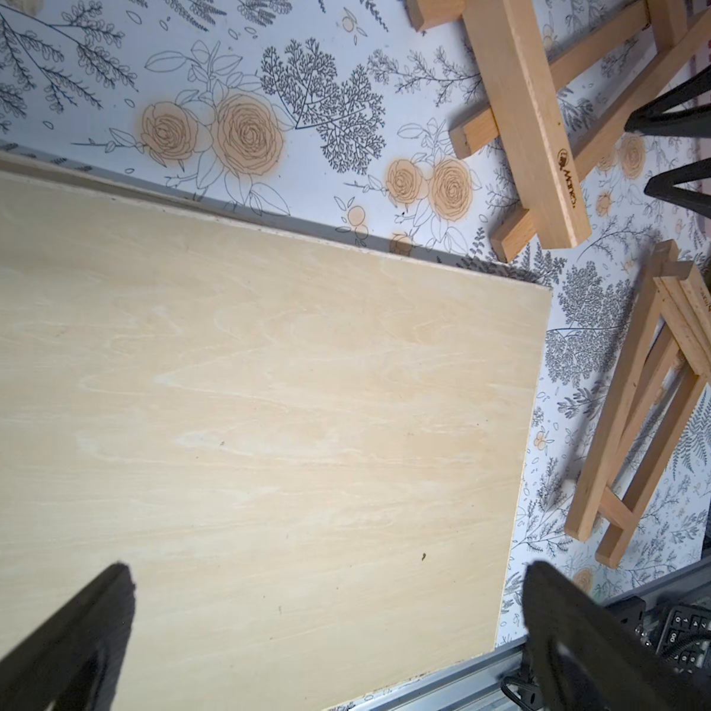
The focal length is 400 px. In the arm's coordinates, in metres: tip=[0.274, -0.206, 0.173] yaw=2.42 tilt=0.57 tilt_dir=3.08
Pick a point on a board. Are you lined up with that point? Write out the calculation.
Board: pixel (58, 381)
Going straight down, the gripper lands at: (207, 421)
Error right in the picture ≈ -0.068 m
Error up in the picture ≈ 0.027 m
Picture right, in the arm's axes = (cos(yaw), sin(yaw)) = (cos(2.42), sin(2.42)) = (-0.751, 0.661)
Picture up, in the arm's axes = (-sin(yaw), cos(yaw)) = (-0.661, -0.751)
Move = error right * picture right + error up * picture up = -0.068 * (-0.751, 0.661) + 0.027 * (-0.661, -0.751) = (0.033, -0.065) m
Goal = tip + move = (0.274, -0.206) + (0.033, -0.065) = (0.307, -0.271) m
Distance to move = sqrt(0.033^2 + (-0.065)^2) = 0.073 m
Lined up (within 0.02 m)? 0.073 >= 0.02, so no
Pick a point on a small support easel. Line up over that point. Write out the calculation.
Small support easel: pixel (675, 297)
Going straight down, the gripper lands at: (207, 421)
Error right in the picture ≈ 0.419 m
Error up in the picture ≈ 0.062 m
Picture right, in the arm's axes = (cos(yaw), sin(yaw)) = (cos(2.42), sin(2.42)) = (-0.751, 0.661)
Picture up, in the arm's axes = (-sin(yaw), cos(yaw)) = (-0.661, -0.751)
Move = error right * picture right + error up * picture up = 0.419 * (-0.751, 0.661) + 0.062 * (-0.661, -0.751) = (-0.356, 0.230) m
Goal = tip + move = (0.274, -0.206) + (-0.356, 0.230) = (-0.082, 0.024) m
Distance to move = sqrt((-0.356)^2 + 0.230^2) = 0.424 m
Lined up before the move (within 0.02 m)? 0.424 >= 0.02, so no
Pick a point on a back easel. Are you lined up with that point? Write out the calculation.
Back easel: pixel (525, 82)
Going straight down, the gripper lands at: (207, 421)
Error right in the picture ≈ 0.188 m
Error up in the picture ≈ 0.184 m
Picture right, in the arm's axes = (cos(yaw), sin(yaw)) = (cos(2.42), sin(2.42)) = (-0.751, 0.661)
Picture up, in the arm's axes = (-sin(yaw), cos(yaw)) = (-0.661, -0.751)
Move = error right * picture right + error up * picture up = 0.188 * (-0.751, 0.661) + 0.184 * (-0.661, -0.751) = (-0.263, -0.014) m
Goal = tip + move = (0.274, -0.206) + (-0.263, -0.014) = (0.011, -0.220) m
Distance to move = sqrt((-0.263)^2 + (-0.014)^2) = 0.263 m
Lined up (within 0.02 m)? 0.263 >= 0.02, so no
